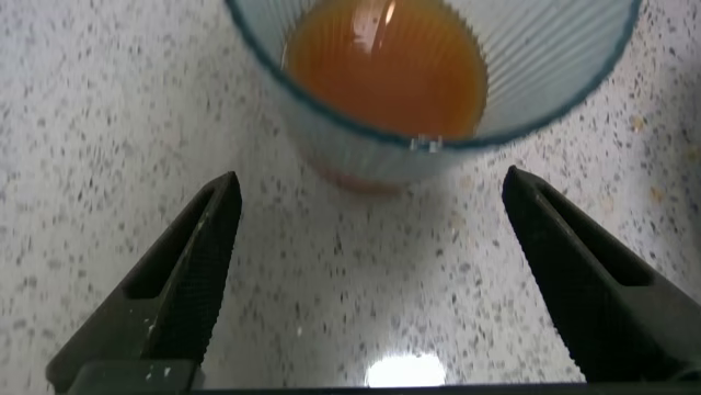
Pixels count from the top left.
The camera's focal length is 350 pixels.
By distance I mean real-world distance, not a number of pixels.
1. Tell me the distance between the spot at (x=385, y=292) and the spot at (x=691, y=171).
17.1cm.
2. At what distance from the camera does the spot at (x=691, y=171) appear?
18.1cm.
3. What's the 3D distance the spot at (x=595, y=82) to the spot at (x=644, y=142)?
15.7cm.
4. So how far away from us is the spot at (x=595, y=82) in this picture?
6.8cm.
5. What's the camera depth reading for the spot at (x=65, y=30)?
17.3cm.
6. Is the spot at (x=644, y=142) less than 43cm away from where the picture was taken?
Yes.
